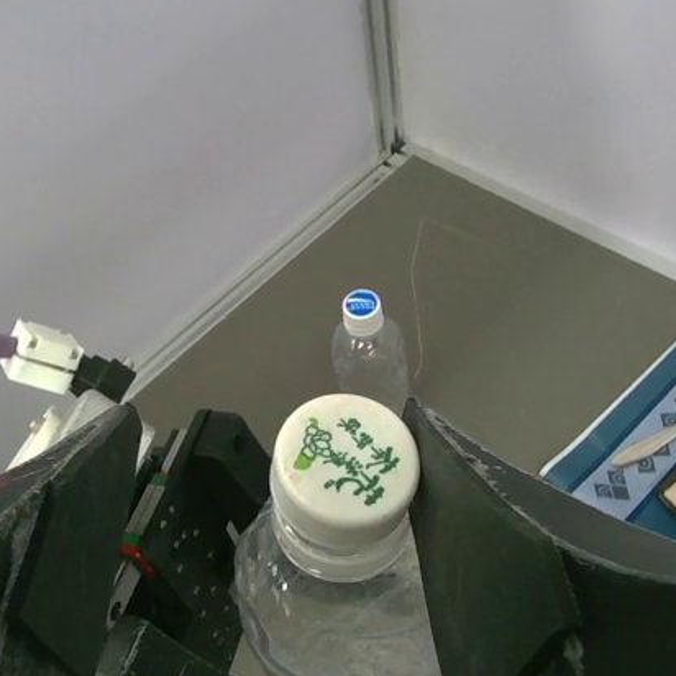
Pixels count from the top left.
Advising a photographer using on-camera flash on two matching objects: which risks being overexposed, the white cap @ (345, 466) or the bottle @ (371, 368)?
the white cap
Using a heat-style depth colormap where near is light and far is dark, would the bottle @ (371, 368) or the white cap @ (345, 466) be the lighter patch? Answer the white cap @ (345, 466) or the bottle @ (371, 368).
the white cap
